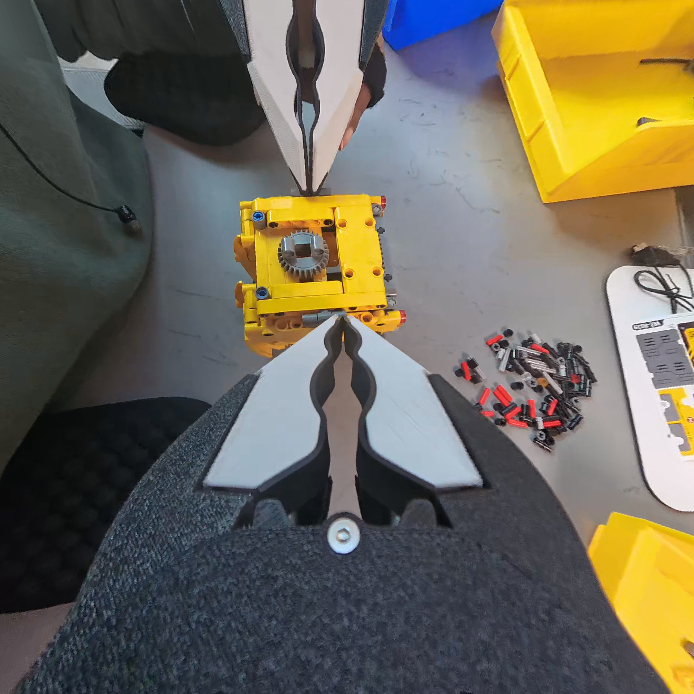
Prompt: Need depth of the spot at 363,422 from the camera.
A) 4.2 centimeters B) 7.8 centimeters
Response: B

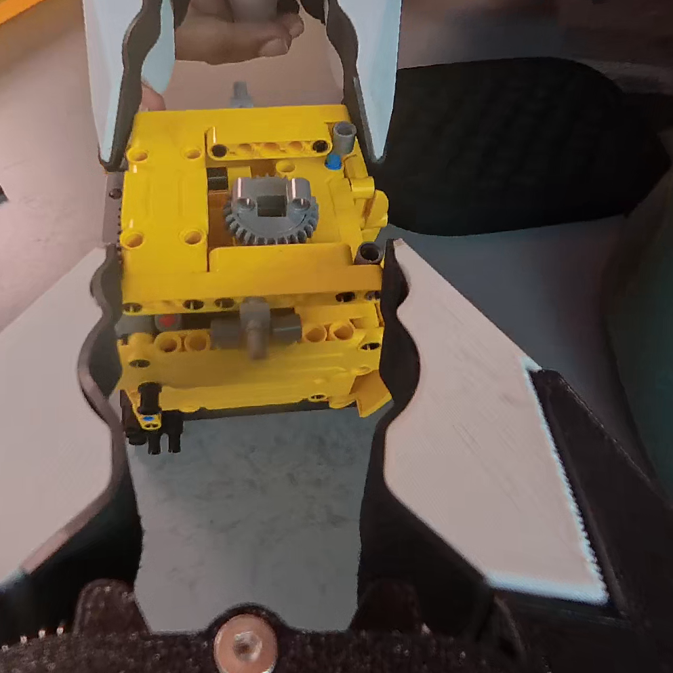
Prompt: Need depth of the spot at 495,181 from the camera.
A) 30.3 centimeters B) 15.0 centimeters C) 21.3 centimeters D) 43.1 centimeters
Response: A

